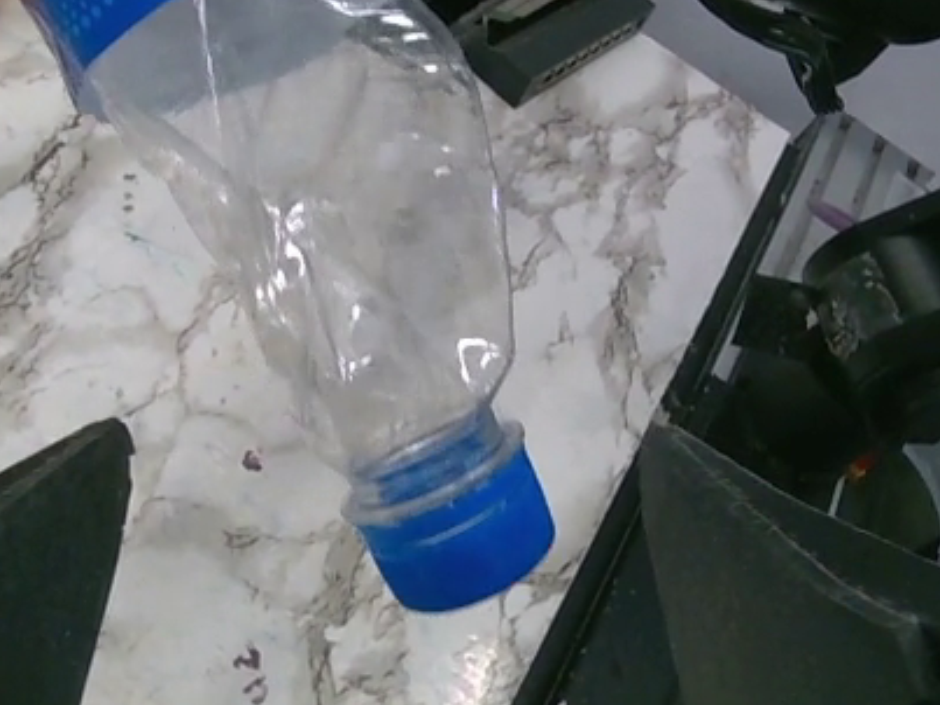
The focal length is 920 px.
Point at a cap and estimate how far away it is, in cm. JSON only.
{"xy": [453, 519], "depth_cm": 13.1}
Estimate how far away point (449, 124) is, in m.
0.125
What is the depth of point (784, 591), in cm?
9.0
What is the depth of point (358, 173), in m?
0.121
